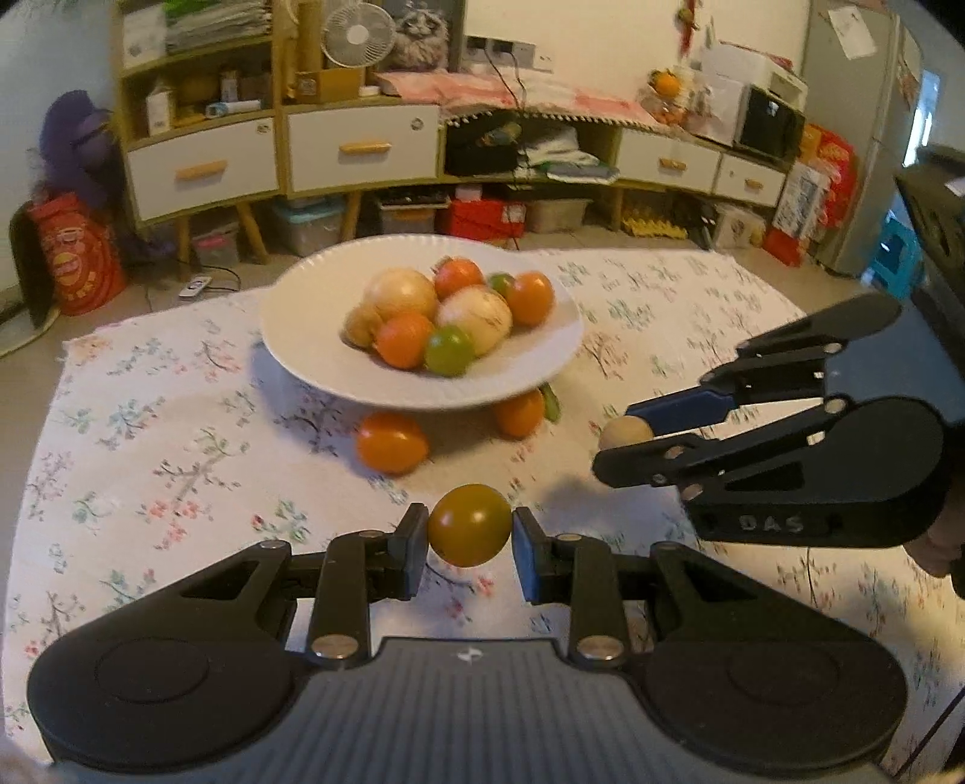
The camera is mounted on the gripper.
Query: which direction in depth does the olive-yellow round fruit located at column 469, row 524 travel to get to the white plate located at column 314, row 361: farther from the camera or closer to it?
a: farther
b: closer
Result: a
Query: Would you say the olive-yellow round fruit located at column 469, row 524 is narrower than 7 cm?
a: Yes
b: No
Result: a
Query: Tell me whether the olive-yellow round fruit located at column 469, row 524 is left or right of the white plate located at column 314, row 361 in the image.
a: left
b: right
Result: b
